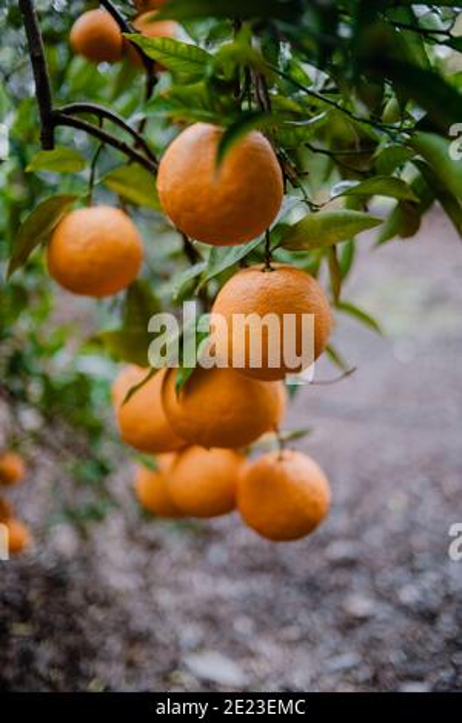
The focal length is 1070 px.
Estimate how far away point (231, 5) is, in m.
0.56
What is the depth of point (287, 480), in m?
0.94
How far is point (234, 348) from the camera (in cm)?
71.3
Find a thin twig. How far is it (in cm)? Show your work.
Pixel: (334, 103)
Endpoints: (268, 63), (395, 136)
Span in the image = sqrt((395 - 268)^2 + (136 - 63)^2) = 146 px
True span ≈ 9.8 cm
Depth = focal length * true span / span in the image = 1070 * 9.8 / 146 = 71.8 cm
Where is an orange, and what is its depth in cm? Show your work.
Pixel: (219, 188)
Endpoints: (160, 165), (279, 208)
Span in the image = sqrt((279 - 160)^2 + (208 - 165)^2) = 127 px
True span ≈ 7.6 cm
Depth = focal length * true span / span in the image = 1070 * 7.6 / 127 = 64.0 cm
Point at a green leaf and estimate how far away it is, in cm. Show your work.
Pixel: (327, 229)
Endpoints: (281, 242), (381, 219)
Span in the image = sqrt((381 - 281)^2 + (242 - 219)^2) = 103 px
True span ≈ 6.9 cm
Depth = focal length * true span / span in the image = 1070 * 6.9 / 103 = 71.7 cm
